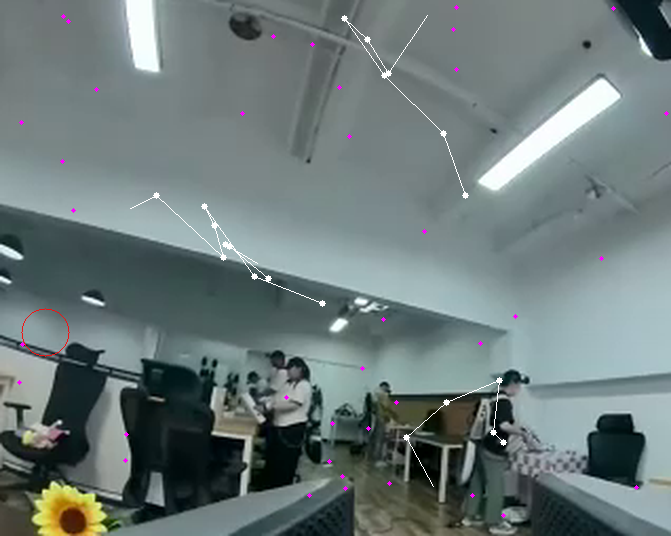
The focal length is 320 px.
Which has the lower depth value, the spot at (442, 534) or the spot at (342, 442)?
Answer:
The spot at (442, 534)
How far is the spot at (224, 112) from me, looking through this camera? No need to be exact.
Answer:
Around 3.2 m
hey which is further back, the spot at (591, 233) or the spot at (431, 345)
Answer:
The spot at (431, 345)
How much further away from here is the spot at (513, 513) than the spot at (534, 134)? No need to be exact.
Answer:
Around 0.3 m
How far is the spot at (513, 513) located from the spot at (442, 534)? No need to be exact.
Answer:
Around 0.8 m
